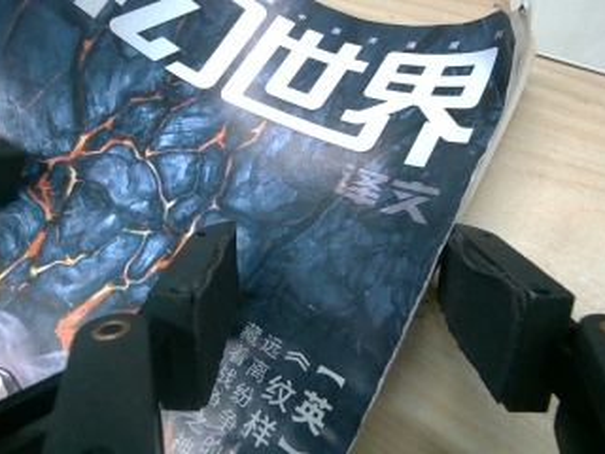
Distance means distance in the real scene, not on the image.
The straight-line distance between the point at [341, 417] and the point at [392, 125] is 2.8 in.
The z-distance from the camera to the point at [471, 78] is 4.1 in.
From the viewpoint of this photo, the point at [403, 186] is 3.9 in away.
